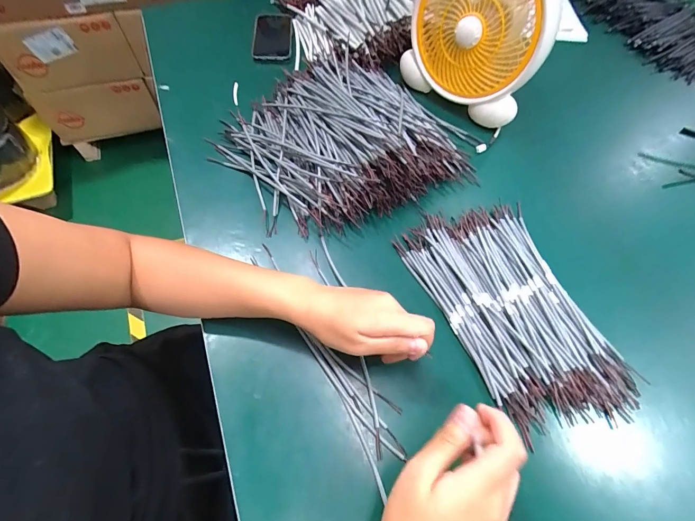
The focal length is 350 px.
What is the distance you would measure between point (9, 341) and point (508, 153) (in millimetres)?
635

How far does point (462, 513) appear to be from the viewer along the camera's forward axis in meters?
0.238

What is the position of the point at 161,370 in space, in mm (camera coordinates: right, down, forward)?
(-250, 148, 468)

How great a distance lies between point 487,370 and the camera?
387 mm

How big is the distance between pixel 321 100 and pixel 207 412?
18.39 inches

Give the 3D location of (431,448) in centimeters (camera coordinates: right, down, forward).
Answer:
(6.4, 14.4, 26.6)

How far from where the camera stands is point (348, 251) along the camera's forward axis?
0.475 m

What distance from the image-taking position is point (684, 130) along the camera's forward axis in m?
0.598

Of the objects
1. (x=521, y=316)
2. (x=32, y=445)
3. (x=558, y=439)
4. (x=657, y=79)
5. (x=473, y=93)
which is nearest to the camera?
(x=32, y=445)

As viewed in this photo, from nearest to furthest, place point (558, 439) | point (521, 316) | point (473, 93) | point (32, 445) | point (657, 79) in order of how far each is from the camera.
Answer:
point (32, 445)
point (558, 439)
point (521, 316)
point (473, 93)
point (657, 79)

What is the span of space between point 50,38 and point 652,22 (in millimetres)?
1722

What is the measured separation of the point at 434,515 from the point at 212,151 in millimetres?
544

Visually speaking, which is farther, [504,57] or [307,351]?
[504,57]

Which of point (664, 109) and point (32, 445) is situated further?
point (664, 109)

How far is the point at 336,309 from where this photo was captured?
0.338 meters

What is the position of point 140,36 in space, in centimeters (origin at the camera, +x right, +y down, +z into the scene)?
(-71.5, -77.6, 120.5)

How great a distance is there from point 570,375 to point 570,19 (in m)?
0.710

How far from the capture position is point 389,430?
36.0cm

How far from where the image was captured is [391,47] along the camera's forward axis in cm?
59.4

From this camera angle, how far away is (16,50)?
1.182m

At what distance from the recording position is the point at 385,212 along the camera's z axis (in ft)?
1.605

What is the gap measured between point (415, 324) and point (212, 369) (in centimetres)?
22.6

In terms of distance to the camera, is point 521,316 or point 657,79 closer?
point 521,316
